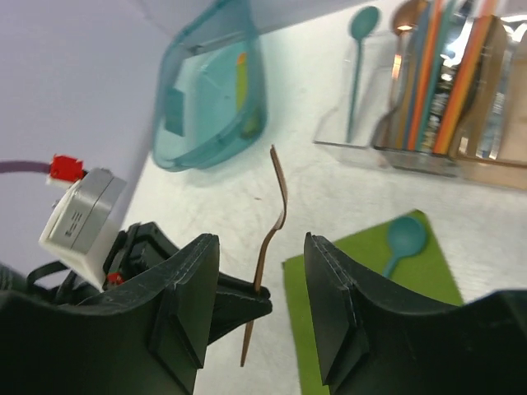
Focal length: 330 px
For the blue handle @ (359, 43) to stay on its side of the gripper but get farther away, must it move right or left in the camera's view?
Right

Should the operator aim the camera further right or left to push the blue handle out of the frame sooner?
Left

